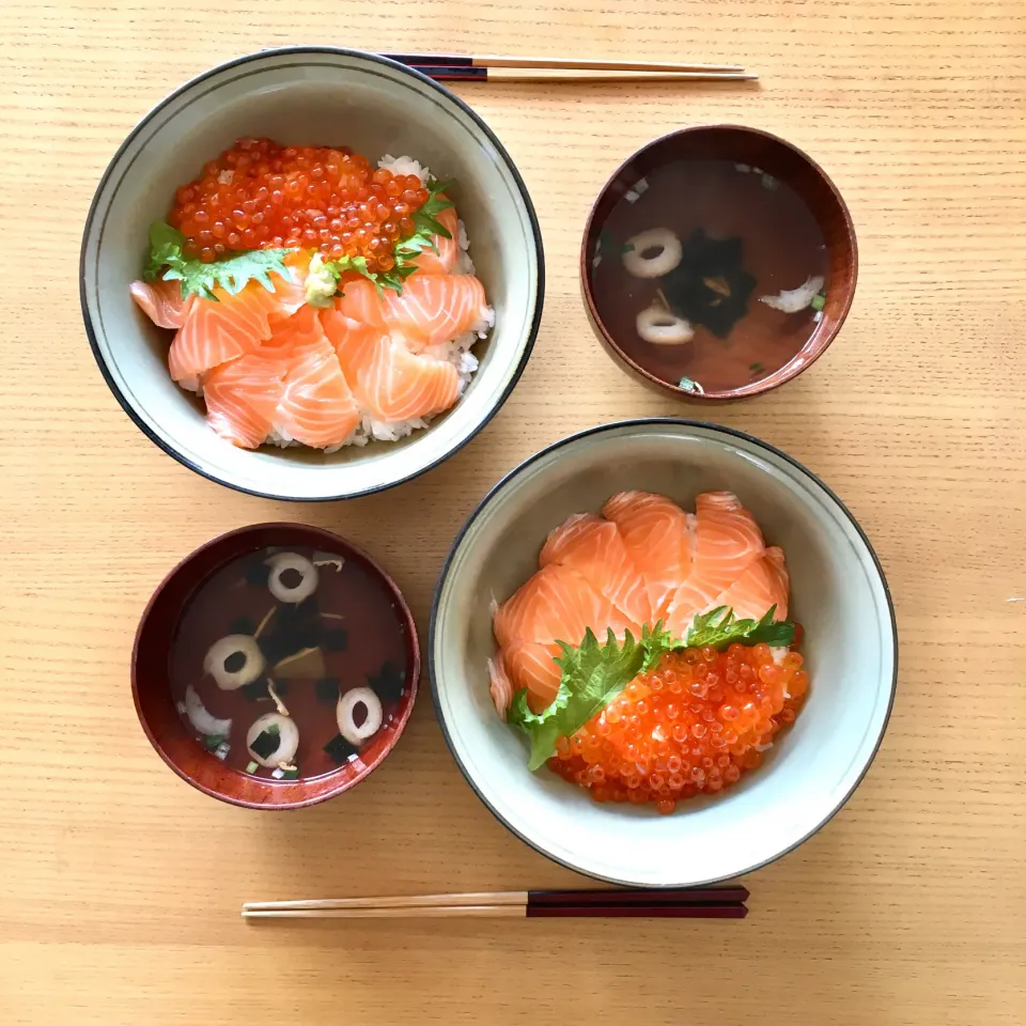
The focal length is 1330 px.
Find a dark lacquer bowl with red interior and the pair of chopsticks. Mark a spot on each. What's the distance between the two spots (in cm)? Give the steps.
Dark lacquer bowl with red interior: at (275, 667), depth ≈ 59.0 cm
Pair of chopsticks: at (516, 906), depth ≈ 58.5 cm
Gap across the image ≈ 15.0 cm
Depth gap = 59.0 − 58.5 = 0.5 cm
Distance = √(gap across the image² + depth gap²) = √(15.0² + 0.5²) = 15.0 cm
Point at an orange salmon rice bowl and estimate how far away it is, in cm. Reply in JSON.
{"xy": [311, 274], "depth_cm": 53.8}
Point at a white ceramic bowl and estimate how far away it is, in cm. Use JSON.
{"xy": [309, 118], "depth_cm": 56.5}
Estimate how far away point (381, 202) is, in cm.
55.4
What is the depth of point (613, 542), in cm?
57.0
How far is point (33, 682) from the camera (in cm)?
59.5
